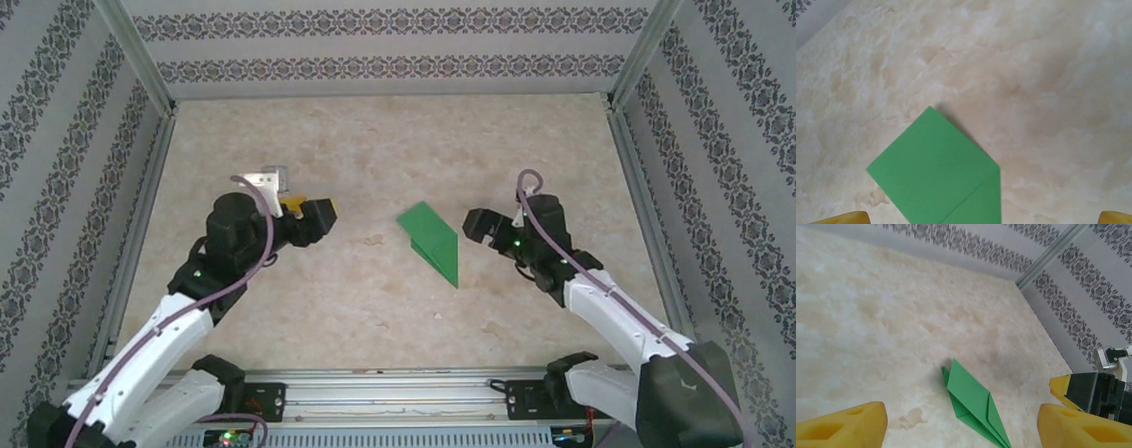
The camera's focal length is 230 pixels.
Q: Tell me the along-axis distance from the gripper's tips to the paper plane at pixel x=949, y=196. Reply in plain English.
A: Approximately 10.0 cm.
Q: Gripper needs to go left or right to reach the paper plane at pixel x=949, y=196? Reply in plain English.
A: Should be left.
